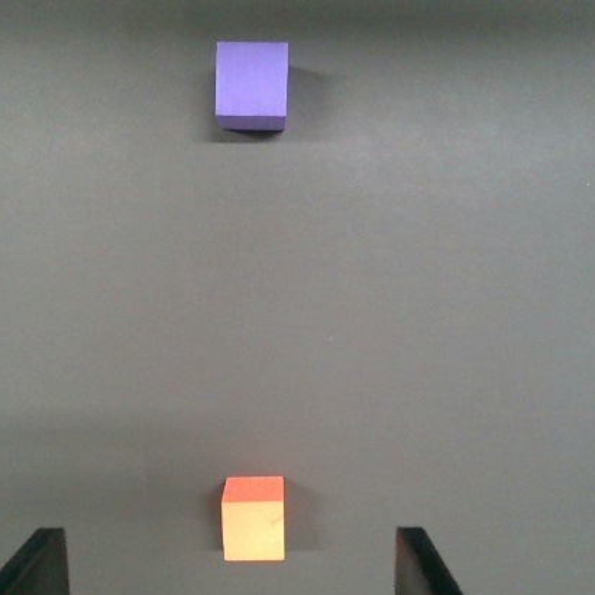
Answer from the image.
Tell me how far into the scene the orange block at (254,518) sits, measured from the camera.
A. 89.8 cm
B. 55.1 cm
B
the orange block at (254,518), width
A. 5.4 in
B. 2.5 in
B
